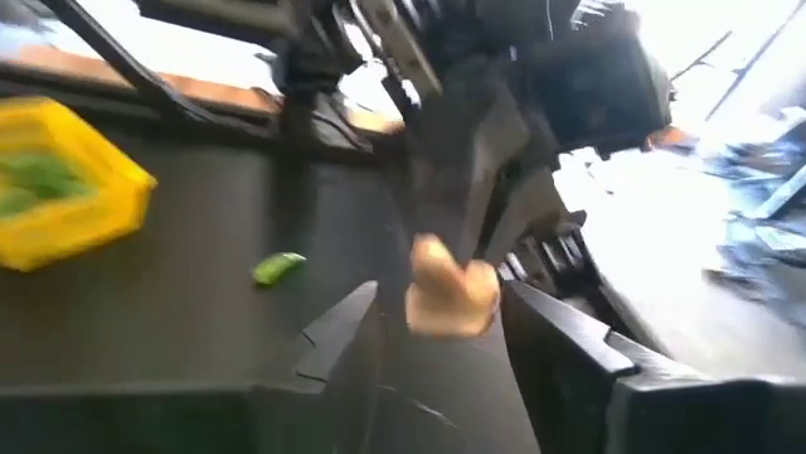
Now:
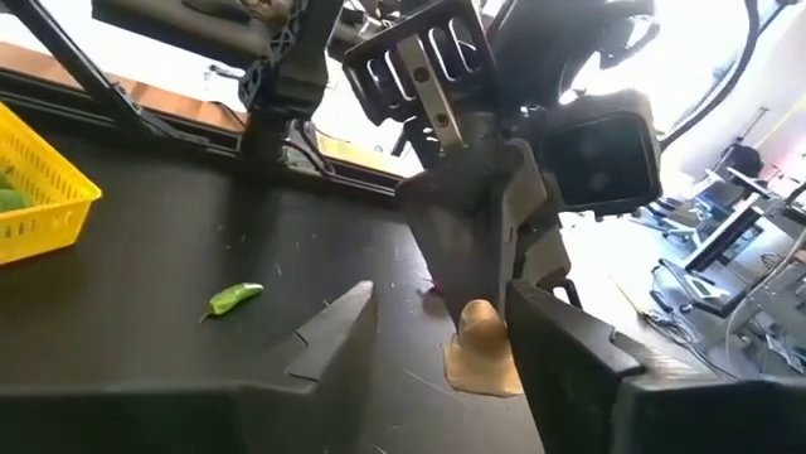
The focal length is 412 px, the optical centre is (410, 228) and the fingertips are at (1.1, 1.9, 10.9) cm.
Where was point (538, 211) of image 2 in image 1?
[521, 152]
